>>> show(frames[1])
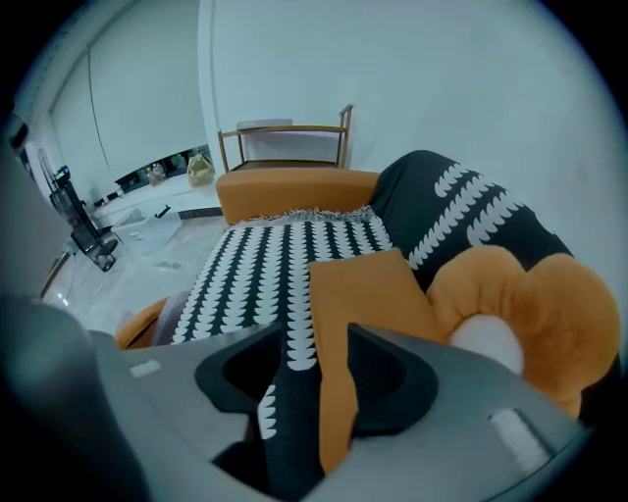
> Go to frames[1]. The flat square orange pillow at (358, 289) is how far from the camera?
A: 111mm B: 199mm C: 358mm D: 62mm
B
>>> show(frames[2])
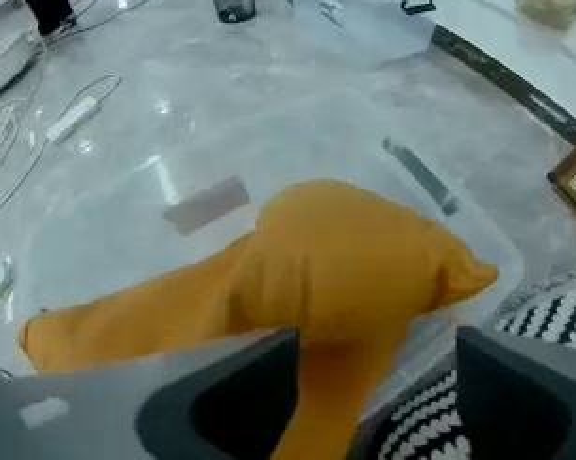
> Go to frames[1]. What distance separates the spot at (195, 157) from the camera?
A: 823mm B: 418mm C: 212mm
A
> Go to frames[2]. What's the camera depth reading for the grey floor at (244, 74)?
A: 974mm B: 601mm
A
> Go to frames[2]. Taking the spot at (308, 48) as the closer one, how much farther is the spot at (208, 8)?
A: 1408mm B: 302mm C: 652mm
B
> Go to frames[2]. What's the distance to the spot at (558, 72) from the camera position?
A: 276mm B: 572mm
B
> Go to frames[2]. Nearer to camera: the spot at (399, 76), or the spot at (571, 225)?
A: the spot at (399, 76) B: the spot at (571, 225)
B
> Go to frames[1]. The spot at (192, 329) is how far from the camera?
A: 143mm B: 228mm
B
